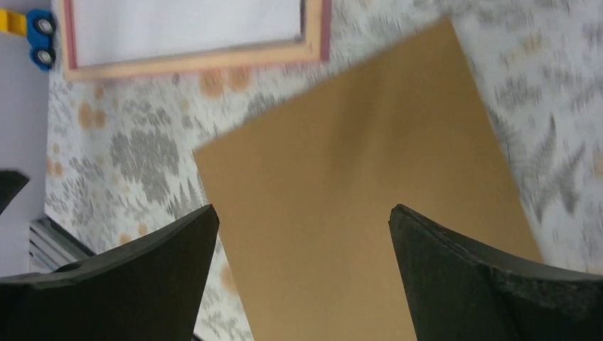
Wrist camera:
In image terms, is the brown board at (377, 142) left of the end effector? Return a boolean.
False
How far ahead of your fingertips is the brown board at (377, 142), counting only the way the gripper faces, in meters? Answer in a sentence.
The approach-axis offset between the TCP and the brown board at (377, 142) is 0.114m.
